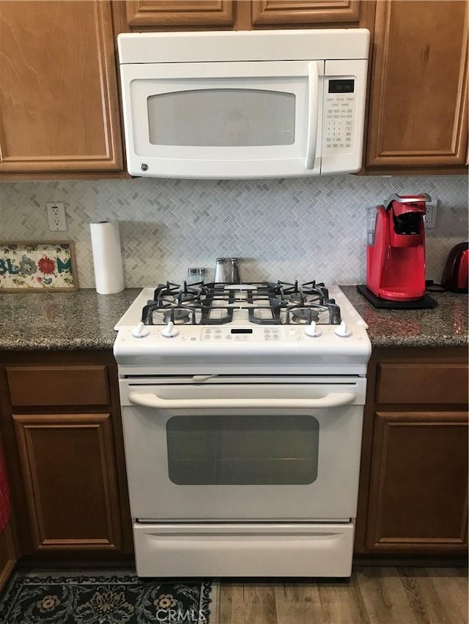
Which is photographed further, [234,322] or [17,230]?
[17,230]

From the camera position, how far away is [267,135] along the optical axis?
61.9 inches

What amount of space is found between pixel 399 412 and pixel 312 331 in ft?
1.31

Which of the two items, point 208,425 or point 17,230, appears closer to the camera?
point 208,425

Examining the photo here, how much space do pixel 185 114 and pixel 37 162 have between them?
530mm

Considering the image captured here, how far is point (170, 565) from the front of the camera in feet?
5.48

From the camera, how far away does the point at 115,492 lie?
1.65 metres

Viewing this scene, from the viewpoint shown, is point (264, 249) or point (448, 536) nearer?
point (448, 536)

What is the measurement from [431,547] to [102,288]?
59.6 inches

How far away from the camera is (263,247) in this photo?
2.00 meters

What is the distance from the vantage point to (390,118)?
5.30 ft

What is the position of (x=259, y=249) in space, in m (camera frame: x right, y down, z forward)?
(0.10, -0.25, 2.00)

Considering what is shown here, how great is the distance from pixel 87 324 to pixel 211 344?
17.6 inches

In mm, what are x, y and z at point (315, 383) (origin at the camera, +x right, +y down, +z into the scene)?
(242, 214, 1490)

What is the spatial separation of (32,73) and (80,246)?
0.66 meters

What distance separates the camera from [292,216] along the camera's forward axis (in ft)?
6.48

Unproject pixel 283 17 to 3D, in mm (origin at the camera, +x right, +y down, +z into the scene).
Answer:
(151, -900, 1521)

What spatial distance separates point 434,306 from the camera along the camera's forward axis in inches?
67.9

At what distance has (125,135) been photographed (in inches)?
63.1

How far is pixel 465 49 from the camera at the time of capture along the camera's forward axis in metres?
1.55

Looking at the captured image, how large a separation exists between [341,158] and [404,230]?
336 mm
